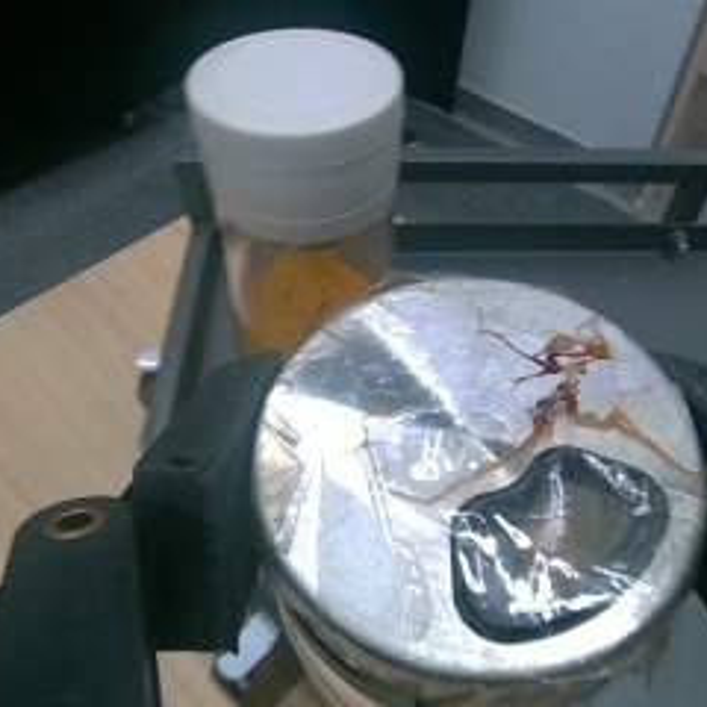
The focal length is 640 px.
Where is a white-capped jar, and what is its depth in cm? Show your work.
Position in the image: (293, 89)
Edge pixels: (215, 205), (396, 166)
Apparent span = √((396 − 215)² + (205 − 166)²) = 185 px
True span ≈ 4.8 cm
Depth = focal length × true span ÷ apparent span = 640 × 4.8 ÷ 185 = 16.6 cm
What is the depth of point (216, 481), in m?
0.071
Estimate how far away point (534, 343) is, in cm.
8.9
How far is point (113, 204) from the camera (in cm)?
147.9
